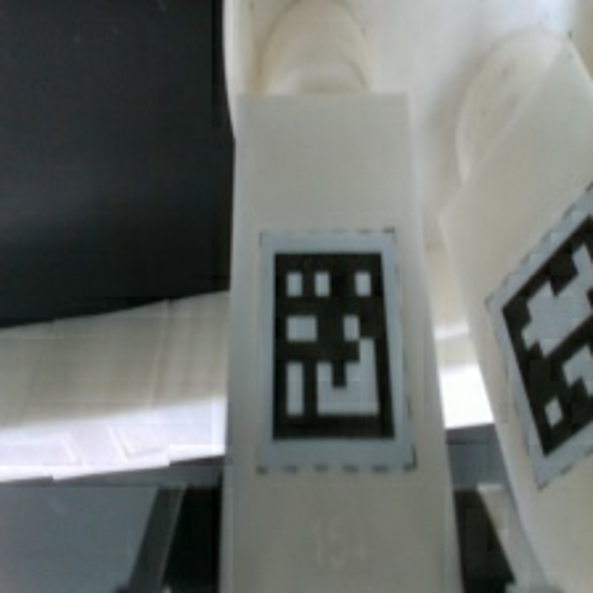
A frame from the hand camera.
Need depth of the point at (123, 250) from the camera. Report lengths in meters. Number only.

0.16

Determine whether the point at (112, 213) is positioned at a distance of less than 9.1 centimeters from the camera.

no

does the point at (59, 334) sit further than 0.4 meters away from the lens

no

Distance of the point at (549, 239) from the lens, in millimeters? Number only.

89

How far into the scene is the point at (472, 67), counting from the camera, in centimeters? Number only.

12

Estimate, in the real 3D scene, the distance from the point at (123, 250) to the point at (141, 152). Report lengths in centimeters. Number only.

3

